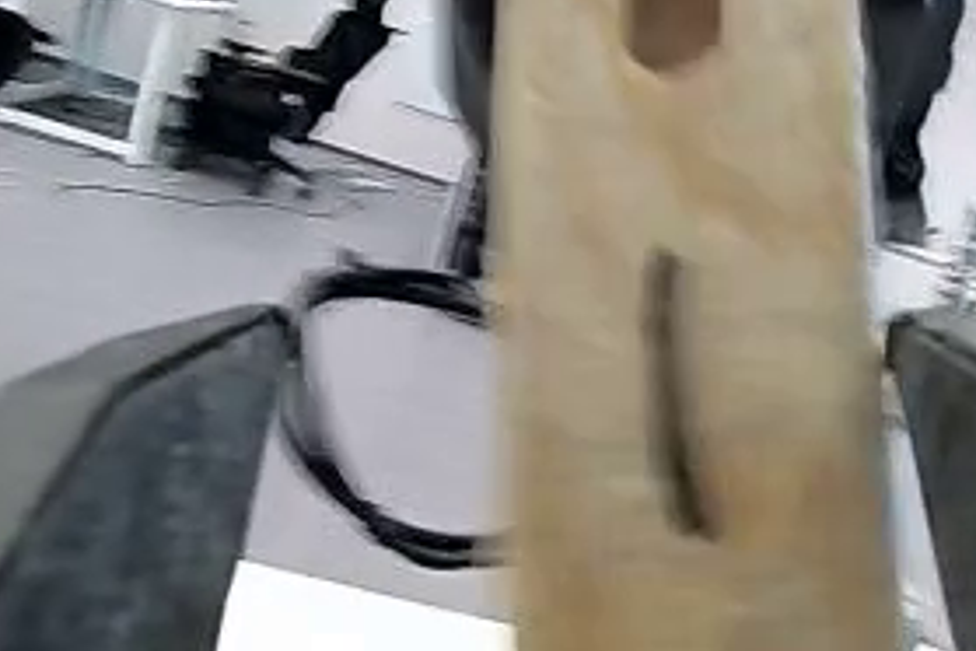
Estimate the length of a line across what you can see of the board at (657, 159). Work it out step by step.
Physical span ≈ 3.4 cm
Opposite edges: (500, 164), (863, 153)
Span in pixels = √((863 − 500)² + (164 − 153)²) = 363 px
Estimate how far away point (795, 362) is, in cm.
9.3
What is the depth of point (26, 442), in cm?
6.9
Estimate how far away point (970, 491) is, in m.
0.078
